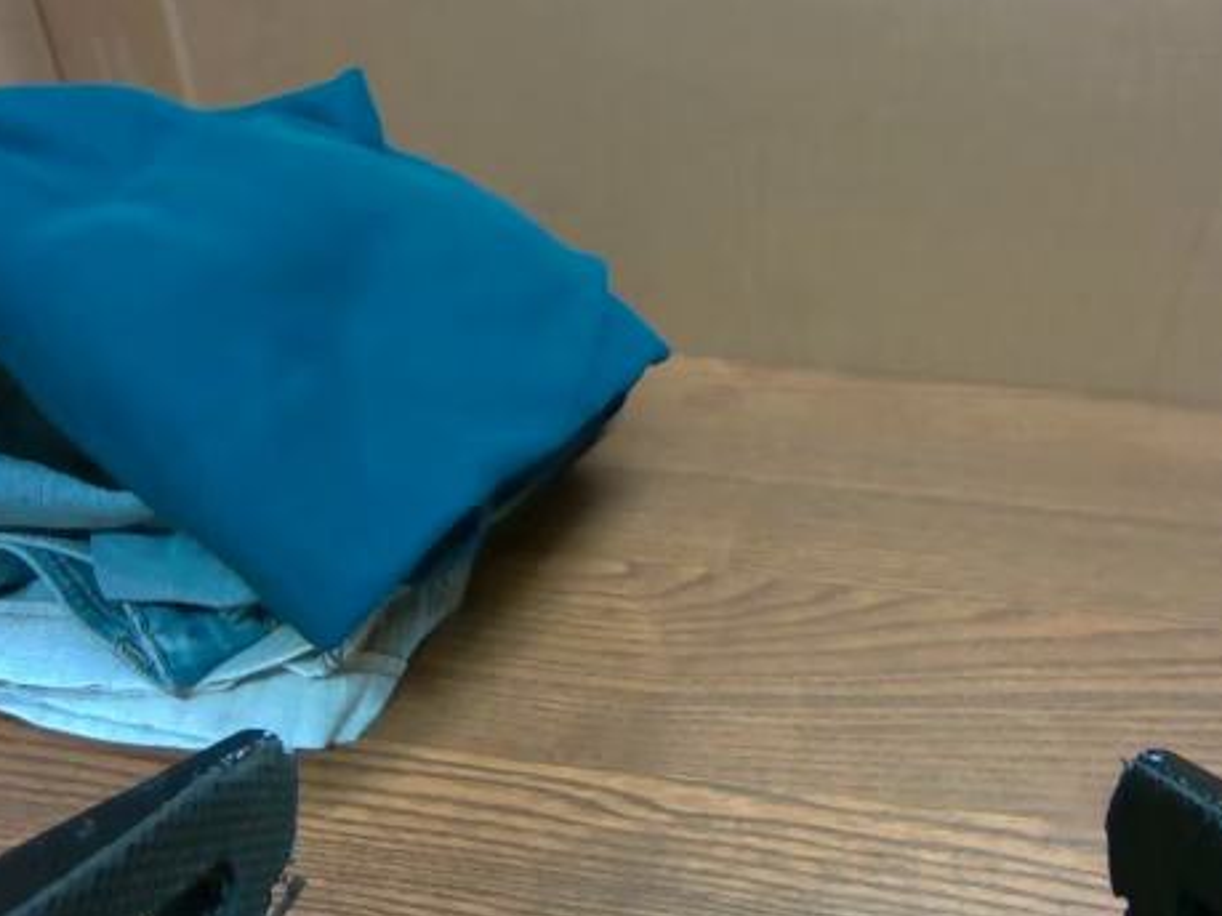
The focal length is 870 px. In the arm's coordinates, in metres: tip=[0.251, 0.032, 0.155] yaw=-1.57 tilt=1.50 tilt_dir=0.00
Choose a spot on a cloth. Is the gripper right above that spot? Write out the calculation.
Cloth: pixel (6, 651)
Going straight down, the gripper lands: below the picture
Offset right in the picture ~ -0.241 m
Offset up in the picture ~ 0.163 m
Picture right, in the arm's axes = (cos(yaw), sin(yaw)) = (cos(-1.57), sin(-1.57)) = (0.001, -1.000)
Picture up, in the arm's axes = (-sin(yaw), cos(yaw)) = (1.000, 0.001)
Move = offset right * picture right + offset up * picture up = -0.241 * (0.001, -1.000) + 0.163 * (1.000, 0.001) = (0.163, 0.241) m
Goal = tip + move = (0.251, 0.032) + (0.163, 0.241) = (0.414, 0.273) m
Length of the move = sqrt(0.163**2 + 0.241**2) = 0.291 m
Lined up (within 0.02 m)? 0.291 >= 0.02, so no
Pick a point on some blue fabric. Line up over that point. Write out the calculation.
Blue fabric: pixel (302, 331)
Going straight down, the gripper lands: below the picture
Offset right in the picture ~ -0.124 m
Offset up in the picture ~ 0.181 m
Picture right, in the arm's axes = (cos(yaw), sin(yaw)) = (cos(-1.57), sin(-1.57)) = (0.001, -1.000)
Picture up, in the arm's axes = (-sin(yaw), cos(yaw)) = (1.000, 0.001)
Move = offset right * picture right + offset up * picture up = -0.124 * (0.001, -1.000) + 0.181 * (1.000, 0.001) = (0.181, 0.124) m
Goal = tip + move = (0.251, 0.032) + (0.181, 0.124) = (0.432, 0.156) m
Length of the move = sqrt(0.181**2 + 0.124**2) = 0.219 m
Already lined up (within 0.02 m)? 0.219 >= 0.02, so no
